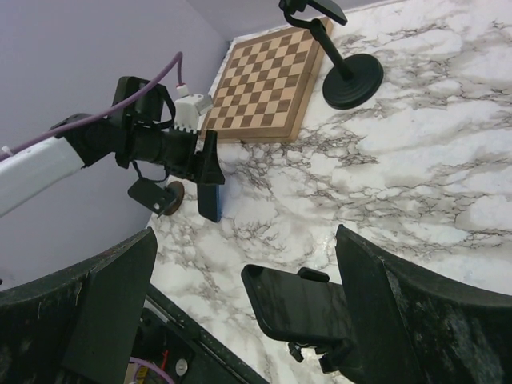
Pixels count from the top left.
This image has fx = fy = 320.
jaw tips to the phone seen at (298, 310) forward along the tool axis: 0.5 centimetres.
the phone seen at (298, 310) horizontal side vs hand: Right.
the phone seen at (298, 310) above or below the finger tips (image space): Below.
